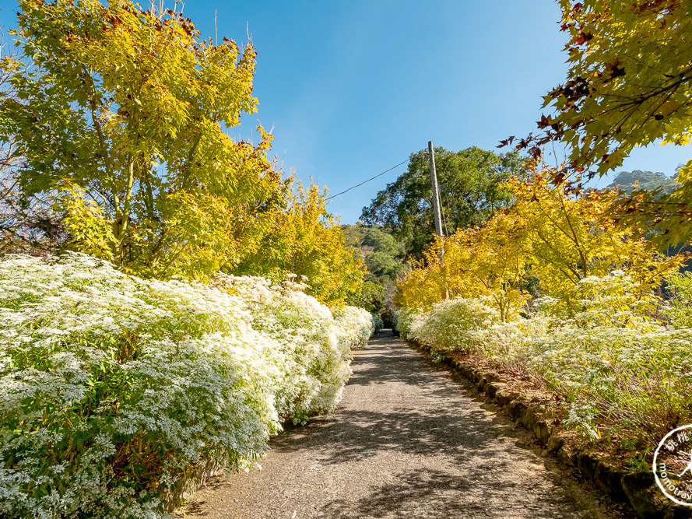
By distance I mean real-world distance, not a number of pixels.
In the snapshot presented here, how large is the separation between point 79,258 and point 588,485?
5.18m

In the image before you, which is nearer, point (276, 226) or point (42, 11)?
point (42, 11)

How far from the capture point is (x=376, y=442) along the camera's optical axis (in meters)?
4.29

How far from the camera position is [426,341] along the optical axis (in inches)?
561

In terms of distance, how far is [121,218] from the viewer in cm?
473

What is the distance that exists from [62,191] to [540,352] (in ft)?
21.9

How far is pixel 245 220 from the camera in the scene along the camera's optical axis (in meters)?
6.31

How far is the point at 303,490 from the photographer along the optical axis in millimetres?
3200

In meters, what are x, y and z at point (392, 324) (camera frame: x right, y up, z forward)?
(5.15, -7.04, 34.27)

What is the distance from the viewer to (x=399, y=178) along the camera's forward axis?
83.4 feet

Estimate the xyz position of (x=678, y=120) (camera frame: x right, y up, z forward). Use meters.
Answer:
(2.18, 0.91, 2.00)

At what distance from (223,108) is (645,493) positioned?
21.6 ft

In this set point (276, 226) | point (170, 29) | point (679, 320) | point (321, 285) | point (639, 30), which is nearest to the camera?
point (639, 30)

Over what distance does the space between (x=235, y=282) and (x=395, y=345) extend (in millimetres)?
15523

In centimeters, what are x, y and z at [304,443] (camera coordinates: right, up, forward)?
(-56, -256, 449)

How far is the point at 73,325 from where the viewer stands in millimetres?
2210

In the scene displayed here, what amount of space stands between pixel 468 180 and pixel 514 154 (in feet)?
15.3

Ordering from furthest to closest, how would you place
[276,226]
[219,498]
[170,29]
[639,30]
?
[276,226]
[170,29]
[219,498]
[639,30]

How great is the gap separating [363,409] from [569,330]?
378 centimetres

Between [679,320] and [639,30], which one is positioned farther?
[679,320]

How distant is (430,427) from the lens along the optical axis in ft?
15.5

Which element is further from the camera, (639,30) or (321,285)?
(321,285)

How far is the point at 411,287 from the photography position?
1942 centimetres
